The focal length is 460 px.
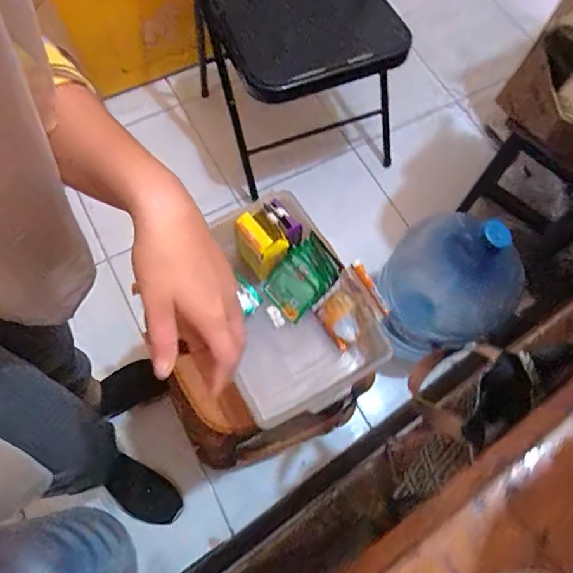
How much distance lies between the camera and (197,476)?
42.47 inches

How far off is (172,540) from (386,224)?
1018 mm

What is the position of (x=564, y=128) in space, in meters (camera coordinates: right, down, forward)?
(0.449, -0.256, 0.746)

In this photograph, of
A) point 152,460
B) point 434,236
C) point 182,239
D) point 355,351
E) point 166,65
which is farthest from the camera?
point 166,65

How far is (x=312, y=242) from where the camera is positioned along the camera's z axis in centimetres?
61.3

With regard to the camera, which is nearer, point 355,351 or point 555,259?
point 355,351

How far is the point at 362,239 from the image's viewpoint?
146.8 cm

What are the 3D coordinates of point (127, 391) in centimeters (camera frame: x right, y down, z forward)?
(-36.4, 24.1, 105.8)

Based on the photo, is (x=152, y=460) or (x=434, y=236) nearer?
(x=434, y=236)

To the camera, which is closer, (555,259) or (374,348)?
(374,348)

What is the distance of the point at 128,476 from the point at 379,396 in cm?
62.6

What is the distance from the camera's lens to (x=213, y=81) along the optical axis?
1.367 metres

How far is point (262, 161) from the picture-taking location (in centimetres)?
152.8

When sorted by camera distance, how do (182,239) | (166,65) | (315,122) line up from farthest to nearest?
(315,122)
(166,65)
(182,239)

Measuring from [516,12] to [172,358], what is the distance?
2384 mm

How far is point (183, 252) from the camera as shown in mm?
306

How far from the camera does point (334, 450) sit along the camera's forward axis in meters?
1.101

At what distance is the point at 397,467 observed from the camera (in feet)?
2.116

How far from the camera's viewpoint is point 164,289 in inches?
12.18

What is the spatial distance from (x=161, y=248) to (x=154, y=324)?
0.178ft

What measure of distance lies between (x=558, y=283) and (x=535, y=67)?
0.875 metres

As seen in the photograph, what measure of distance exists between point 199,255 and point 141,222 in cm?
4.2

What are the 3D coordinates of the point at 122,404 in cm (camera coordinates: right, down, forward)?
(-37.3, 26.7, 104.9)
